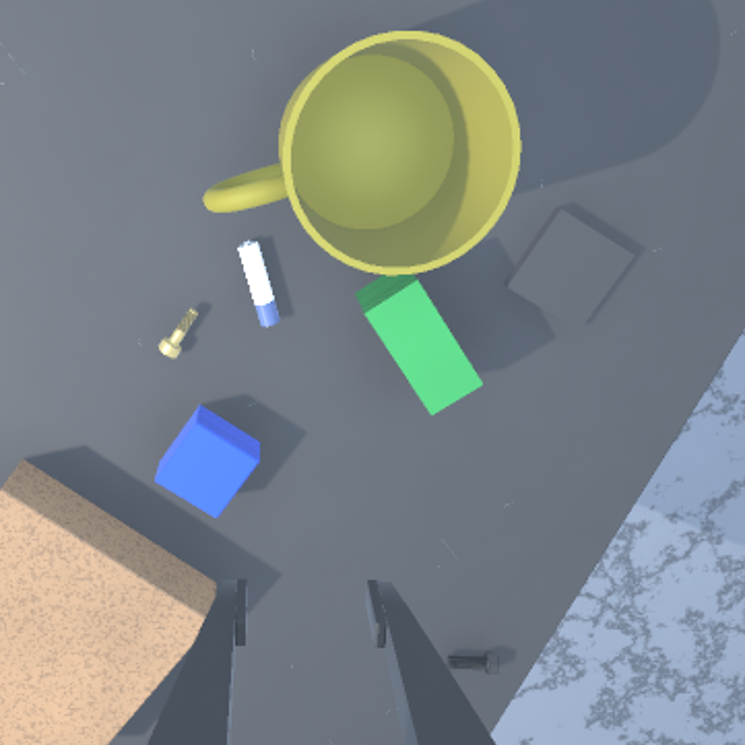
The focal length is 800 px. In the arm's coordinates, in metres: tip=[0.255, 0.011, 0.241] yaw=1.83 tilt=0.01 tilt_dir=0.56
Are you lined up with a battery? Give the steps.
Battery: at (258, 283)
Where the gripper would land: (282, 303)
Error right in the image ≈ -0.012 m
Error up in the image ≈ 0.014 m
Image right, in the arm's axes = (cos(yaw), sin(yaw)) = (cos(1.83), sin(1.83)) = (-0.256, 0.967)
Image up, in the arm's axes = (-sin(yaw), cos(yaw)) = (-0.967, -0.256)
Move = error right · image right + error up · image up = -0.012 · (-0.256, 0.967) + 0.014 · (-0.967, -0.256) = (-0.010, -0.015) m
Target = tip + move = (0.255, 0.011) + (-0.010, -0.015) = (0.245, -0.004) m
Distance to move = √((-0.010)² + (-0.015)²) = 0.018 m
Lined up (within 0.02 m)? 0.018 < 0.02, so yes
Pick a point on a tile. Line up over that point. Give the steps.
Tile: at (568, 269)
Where the gripper would land: (282, 303)
Error right in the image ≈ 0.148 m
Error up in the image ≈ 0.022 m
Image right, in the arm's axes = (cos(yaw), sin(yaw)) = (cos(1.83), sin(1.83)) = (-0.256, 0.967)
Image up, in the arm's axes = (-sin(yaw), cos(yaw)) = (-0.967, -0.256)
Move = error right · image right + error up · image up = 0.148 · (-0.256, 0.967) + 0.022 · (-0.967, -0.256) = (-0.059, 0.137) m
Target = tip + move = (0.255, 0.011) + (-0.059, 0.137) = (0.196, 0.148) m
Distance to move = √((-0.059)² + 0.137²) = 0.149 m
Lined up to begin with (within 0.02 m)? 0.149 ≥ 0.02, so no
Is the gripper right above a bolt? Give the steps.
Bolt: at (174, 341)
Where the gripper would land: (282, 303)
Error right in the image ≈ -0.057 m
Error up in the image ≈ -0.019 m
Image right, in the arm's axes = (cos(yaw), sin(yaw)) = (cos(1.83), sin(1.83)) = (-0.256, 0.967)
Image up, in the arm's axes = (-sin(yaw), cos(yaw)) = (-0.967, -0.256)
Move = error right · image right + error up · image up = -0.057 · (-0.256, 0.967) + (-0.019) · (-0.967, -0.256) = (0.033, -0.050) m
Target = tip + move = (0.255, 0.011) + (0.033, -0.050) = (0.288, -0.039) m
Distance to move = √(0.033² + (-0.050)²) = 0.060 m
Lined up (within 0.02 m)? 0.060 ≥ 0.02, so no
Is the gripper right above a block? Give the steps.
Block: at (417, 339)
Where the gripper would land: (282, 303)
Error right in the image ≈ 0.066 m
Error up in the image ≈ -0.006 m
Image right, in the arm's axes = (cos(yaw), sin(yaw)) = (cos(1.83), sin(1.83)) = (-0.256, 0.967)
Image up, in the arm's axes = (-sin(yaw), cos(yaw)) = (-0.967, -0.256)
Move = error right · image right + error up · image up = 0.066 · (-0.256, 0.967) + (-0.006) · (-0.967, -0.256) = (-0.011, 0.065) m
Target = tip + move = (0.255, 0.011) + (-0.011, 0.065) = (0.244, 0.076) m
Distance to move = √((-0.011)² + 0.065²) = 0.066 m
Lined up (within 0.02 m)? 0.066 ≥ 0.02, so no
